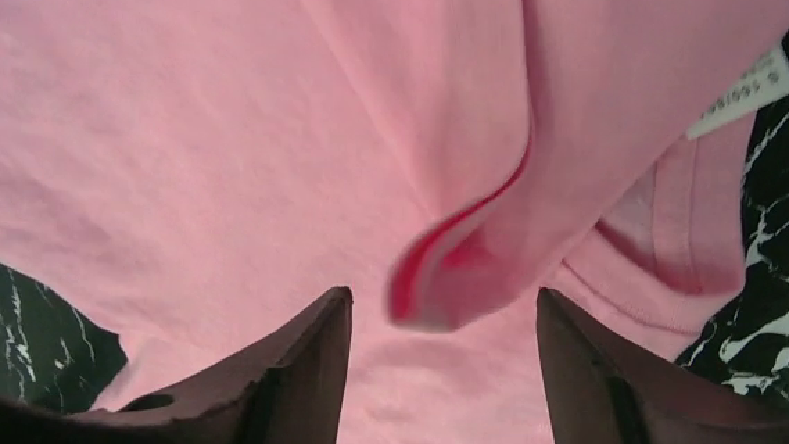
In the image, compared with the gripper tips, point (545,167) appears higher.
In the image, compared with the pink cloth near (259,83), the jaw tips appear lower.
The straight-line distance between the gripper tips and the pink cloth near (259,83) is 4.7 in.
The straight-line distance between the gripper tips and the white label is 4.3 in.
